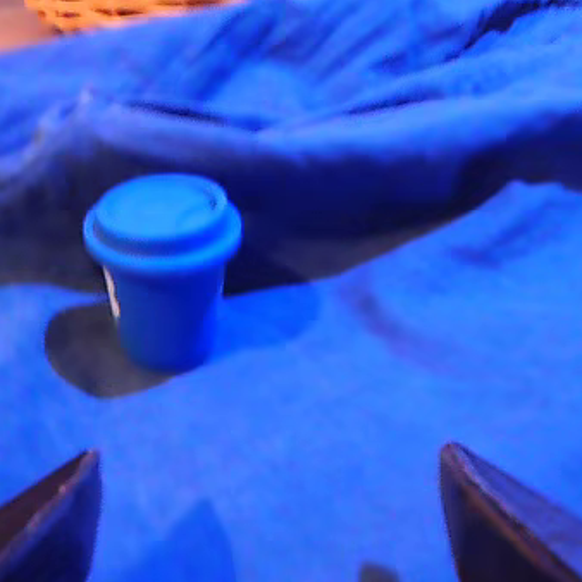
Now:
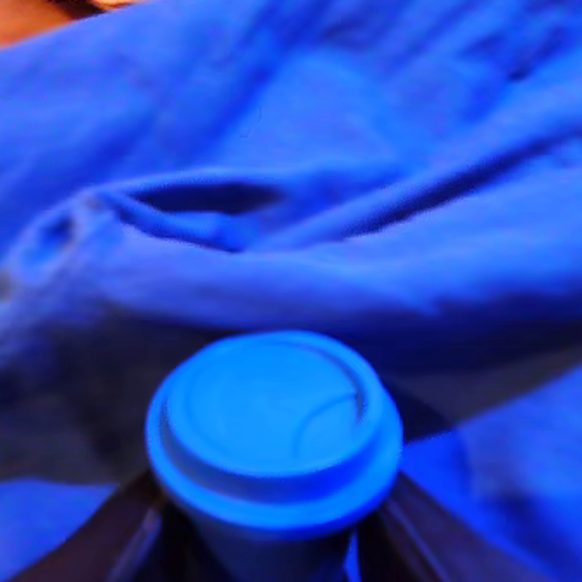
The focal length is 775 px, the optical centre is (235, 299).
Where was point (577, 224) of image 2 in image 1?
[401, 122]
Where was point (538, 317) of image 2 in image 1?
[381, 185]
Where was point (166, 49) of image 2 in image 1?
[152, 48]
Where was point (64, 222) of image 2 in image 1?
[72, 105]
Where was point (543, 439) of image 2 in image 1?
[393, 275]
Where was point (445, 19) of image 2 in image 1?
[360, 42]
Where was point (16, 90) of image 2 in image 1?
[48, 66]
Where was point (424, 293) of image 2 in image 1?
[295, 149]
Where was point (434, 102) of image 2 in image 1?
[351, 97]
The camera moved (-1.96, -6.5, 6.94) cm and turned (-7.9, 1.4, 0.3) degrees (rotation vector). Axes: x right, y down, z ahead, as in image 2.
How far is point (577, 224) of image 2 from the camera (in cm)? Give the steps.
Same point in image 1: (401, 122)
Lens distortion: small
Without the rotation = (401, 122) rotated by (7.9, -1.4, -0.3) degrees = (387, 5)
Shift in y = 5 − 224 = -219 px
Pixels from centre = 5 − 299 = -294 px
Depth = (focal length × move down − pixels from centre × move ahead) / shift = (775 × (-6.5) − (-294) × 6.94) / (-219) = (-5037.5 − (-2040.36)) / (-219) = -2997.14 / (-219) = 13.7 cm
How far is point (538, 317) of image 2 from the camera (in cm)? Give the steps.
Same point in image 1: (381, 185)
Lens distortion: small
Without the rotation = (381, 185) rotated by (7.9, -1.4, -0.3) degrees = (365, 73)
Shift in y = 73 − 317 = -244 px
Pixels from centre = 73 − 299 = -226 px
Depth = (focal length × move down − pixels from centre × move ahead) / shift = (775 × (-6.5) − (-226) × 6.94) / (-244) = (-5037.5 − (-1568.44)) / (-244) = -3469.06 / (-244) = 14.2 cm
